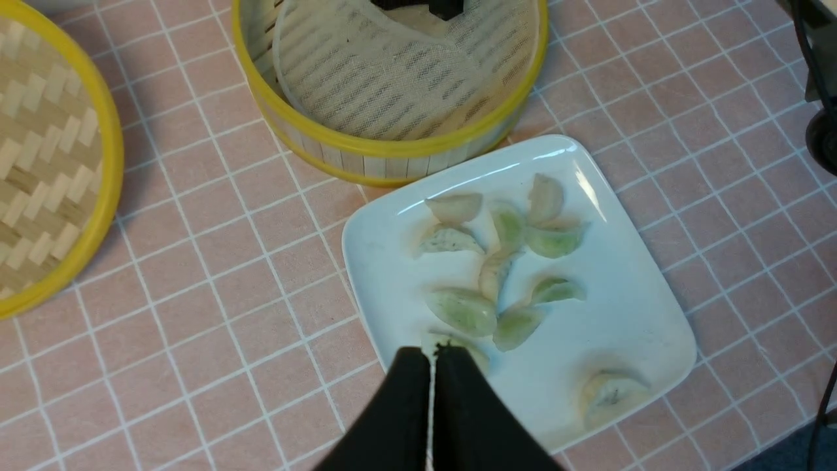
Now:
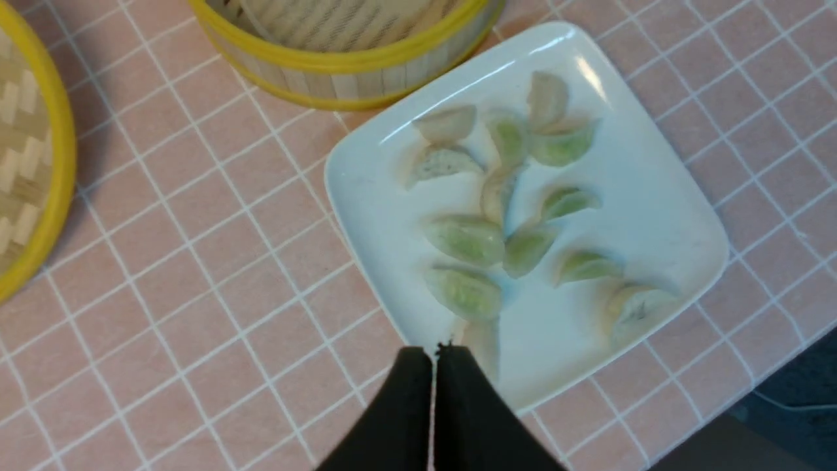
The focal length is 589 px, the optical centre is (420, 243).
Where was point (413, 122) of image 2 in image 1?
[426, 200]
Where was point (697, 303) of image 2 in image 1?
[664, 398]
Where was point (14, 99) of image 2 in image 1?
[74, 131]
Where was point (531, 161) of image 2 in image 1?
[527, 249]
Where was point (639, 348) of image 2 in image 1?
[609, 431]
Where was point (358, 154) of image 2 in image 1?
[375, 221]
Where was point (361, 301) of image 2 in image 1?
[361, 352]
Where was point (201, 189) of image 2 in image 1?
[230, 233]
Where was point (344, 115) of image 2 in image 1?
[365, 187]
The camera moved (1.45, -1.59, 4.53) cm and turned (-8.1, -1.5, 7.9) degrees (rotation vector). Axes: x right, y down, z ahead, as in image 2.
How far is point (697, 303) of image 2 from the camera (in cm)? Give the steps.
Same point in image 1: (664, 398)
Lens distortion: small
Corrected for the turn = (664, 398) rotated by (8.1, 1.5, -7.9) degrees = (690, 278)
Parallax in y = 278 - 303 = -25 px
Pixels from centre = 278 - 243 = 35 px
Depth = (focal length × move down - pixels from centre × move ahead) / parallax = (589 × (-1.59) - 35 × 4.53) / (-25) = (-936.51 - 158.55) / (-25) = -1095.06 / (-25) = 43.8 cm
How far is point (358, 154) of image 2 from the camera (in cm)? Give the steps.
Same point in image 1: (375, 221)
Lens distortion: small
Corrected for the turn = (375, 221) rotated by (8.1, 1.5, -7.9) degrees = (381, 142)
Parallax in x = 381 - 358 = 23 px
Pixels from centre = 381 - 420 = -39 px
Depth = (focal length × move right - pixels from centre × move ahead) / parallax = (589 × 1.45 - (-39) × 4.53) / 23 = (854.05 - (-176.67)) / 23 = 1030.72 / 23 = 44.8 cm
